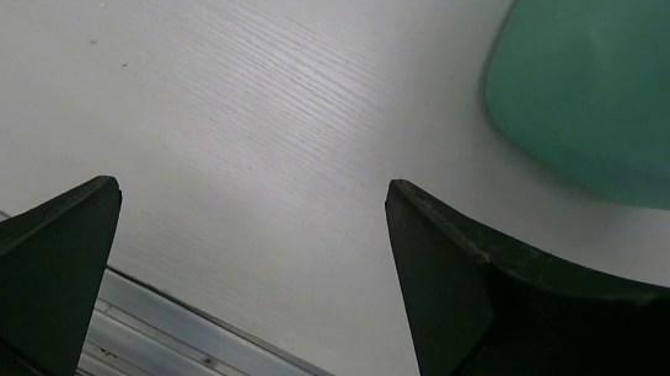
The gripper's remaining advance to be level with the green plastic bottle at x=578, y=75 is 5.1 in.
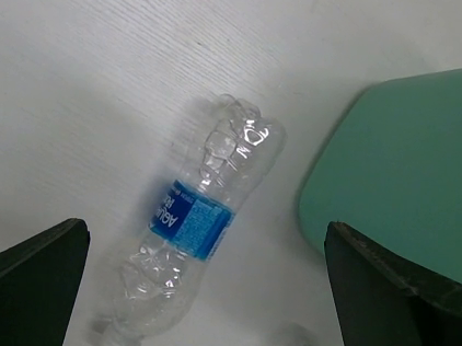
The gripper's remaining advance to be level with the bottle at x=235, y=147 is 7.0 in.
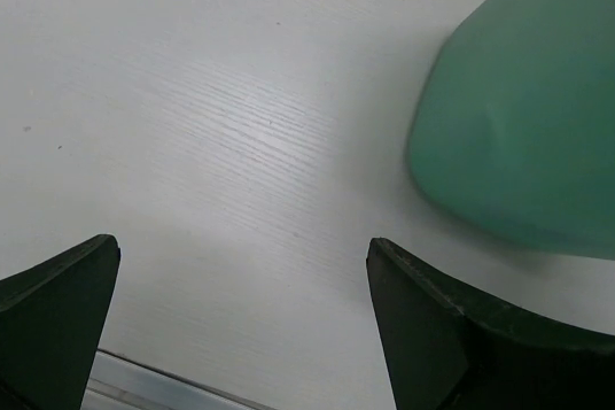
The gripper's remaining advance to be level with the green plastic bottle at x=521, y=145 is 3.8 in.
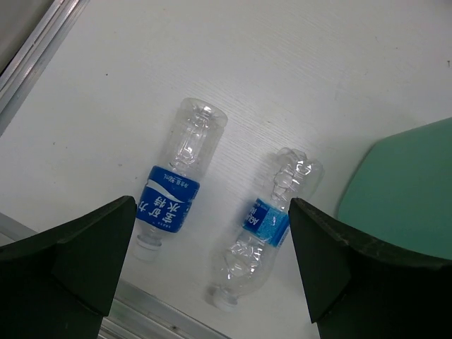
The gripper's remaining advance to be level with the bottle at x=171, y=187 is 4.4 in.
